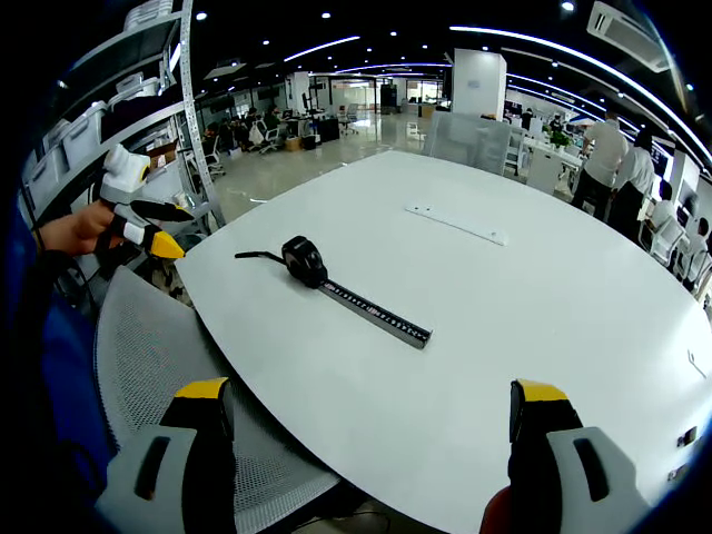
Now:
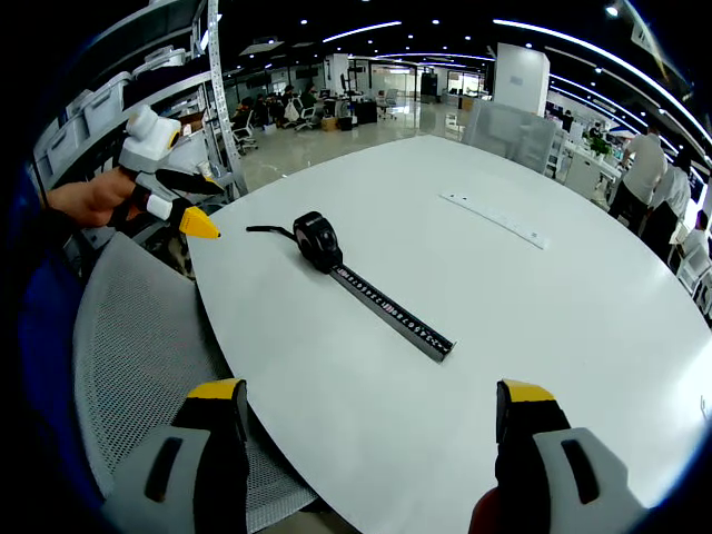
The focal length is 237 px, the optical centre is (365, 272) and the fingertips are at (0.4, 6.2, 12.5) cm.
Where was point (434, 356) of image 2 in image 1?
[416, 344]
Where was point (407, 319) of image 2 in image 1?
[389, 318]
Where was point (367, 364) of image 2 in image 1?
[361, 358]
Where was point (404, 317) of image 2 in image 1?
[386, 316]
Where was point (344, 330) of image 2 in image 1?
[335, 335]
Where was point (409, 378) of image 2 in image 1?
[398, 366]
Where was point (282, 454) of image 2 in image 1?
[301, 444]
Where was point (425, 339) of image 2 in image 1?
[407, 332]
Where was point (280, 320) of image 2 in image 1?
[281, 333]
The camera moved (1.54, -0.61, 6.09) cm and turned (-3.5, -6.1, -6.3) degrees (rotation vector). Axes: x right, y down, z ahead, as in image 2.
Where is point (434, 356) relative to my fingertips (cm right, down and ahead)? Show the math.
Match in image 1: (416, 344)
Lens distortion: too large to triangulate
Depth by eye ≈ 27.0 cm
Right of the camera ≈ 8.6 cm
Down from the camera ≈ 10.3 cm
Offset = (right, down, depth) − fingertips = (8.6, 10.3, 27.0) − (0.4, 6.2, 12.5) = (8.2, 4.1, 14.5) cm
Between the fingers? no
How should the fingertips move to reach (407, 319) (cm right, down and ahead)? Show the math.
Match in image 1: (389, 318)
Lens distortion: too large to triangulate
Depth by eye ≈ 30.4 cm
Right of the camera ≈ 5.6 cm
Down from the camera ≈ 6.2 cm
Offset = (right, down, depth) − fingertips = (5.6, 6.2, 30.4) − (0.4, 6.2, 12.5) = (5.2, 0.0, 17.9) cm
Between the fingers? no
